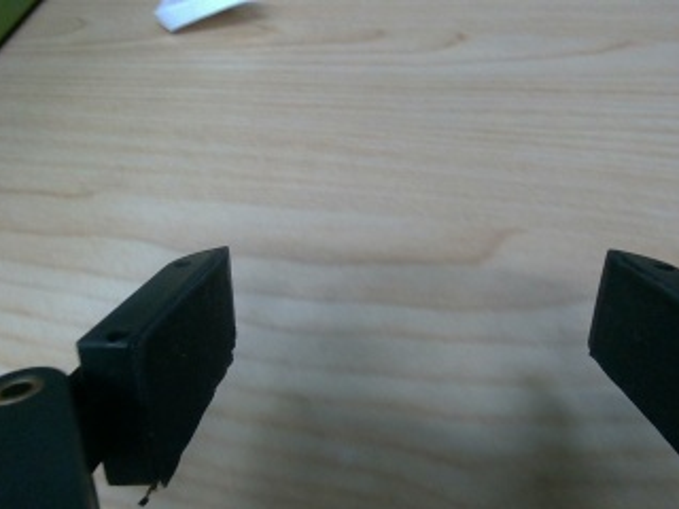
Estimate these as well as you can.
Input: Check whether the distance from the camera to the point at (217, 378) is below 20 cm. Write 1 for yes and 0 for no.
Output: 1
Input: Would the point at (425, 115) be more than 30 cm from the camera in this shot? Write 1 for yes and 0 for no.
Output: 0
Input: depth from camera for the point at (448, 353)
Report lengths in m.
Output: I'd estimate 0.116 m.
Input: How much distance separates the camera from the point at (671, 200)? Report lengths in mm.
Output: Maybe 135 mm.
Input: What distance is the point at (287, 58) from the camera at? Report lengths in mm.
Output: It's roughly 186 mm from the lens.
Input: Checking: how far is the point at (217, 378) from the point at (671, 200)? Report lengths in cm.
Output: I'd say 13.9 cm.
